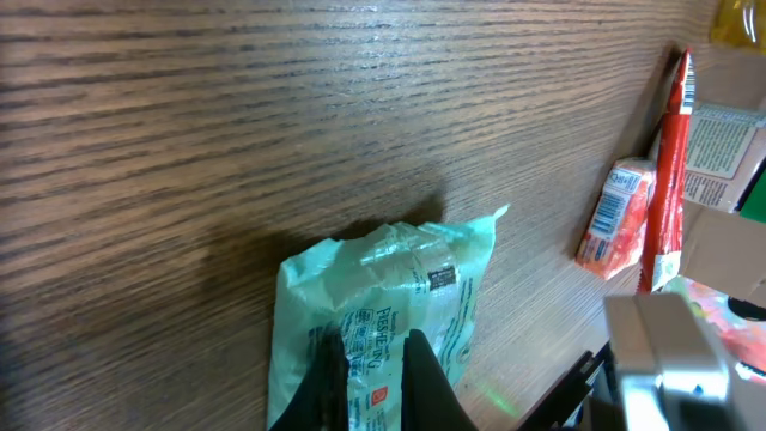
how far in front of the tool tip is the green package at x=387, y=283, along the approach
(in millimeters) 7
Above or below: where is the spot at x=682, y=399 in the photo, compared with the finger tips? below
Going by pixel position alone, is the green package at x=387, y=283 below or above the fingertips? above
